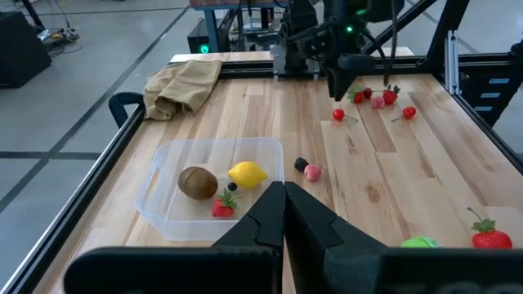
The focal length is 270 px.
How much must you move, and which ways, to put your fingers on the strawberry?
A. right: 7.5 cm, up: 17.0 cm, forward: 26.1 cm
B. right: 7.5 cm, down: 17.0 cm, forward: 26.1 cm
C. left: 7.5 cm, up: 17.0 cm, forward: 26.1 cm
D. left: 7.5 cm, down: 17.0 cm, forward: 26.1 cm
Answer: D.
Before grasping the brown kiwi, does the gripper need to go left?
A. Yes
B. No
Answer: A.
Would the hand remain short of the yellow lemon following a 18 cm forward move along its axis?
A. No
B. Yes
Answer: B.
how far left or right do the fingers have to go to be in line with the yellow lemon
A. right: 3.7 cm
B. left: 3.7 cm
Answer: B.
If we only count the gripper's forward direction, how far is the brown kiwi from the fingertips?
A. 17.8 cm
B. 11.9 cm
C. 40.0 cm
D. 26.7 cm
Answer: D.
